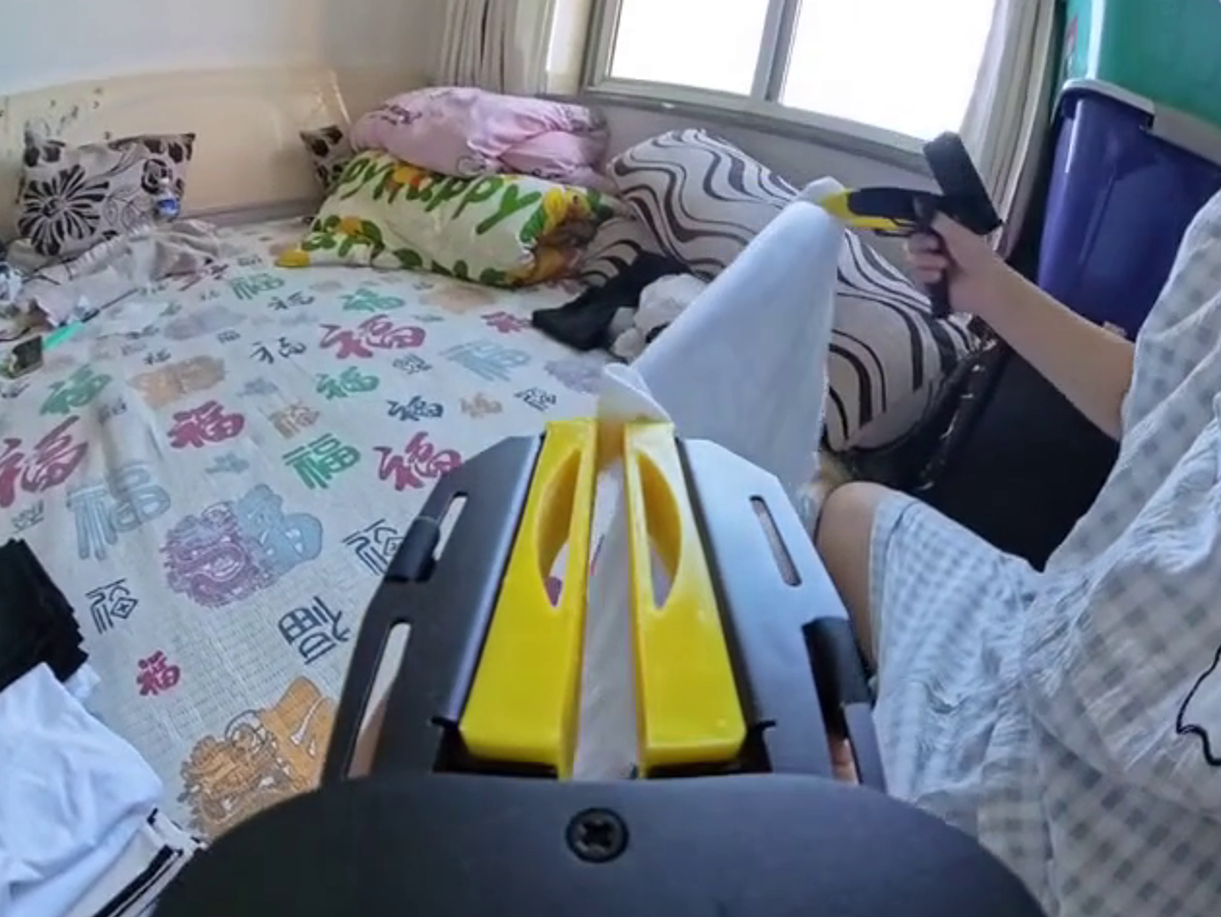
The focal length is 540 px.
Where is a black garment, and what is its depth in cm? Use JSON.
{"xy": [582, 322], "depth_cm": 119.4}
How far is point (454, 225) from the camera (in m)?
1.445
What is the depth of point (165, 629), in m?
0.425
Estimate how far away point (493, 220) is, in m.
1.412
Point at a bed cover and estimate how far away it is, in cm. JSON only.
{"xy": [219, 470], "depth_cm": 64.5}
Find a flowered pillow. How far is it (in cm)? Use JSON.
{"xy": [382, 212], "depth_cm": 154.0}
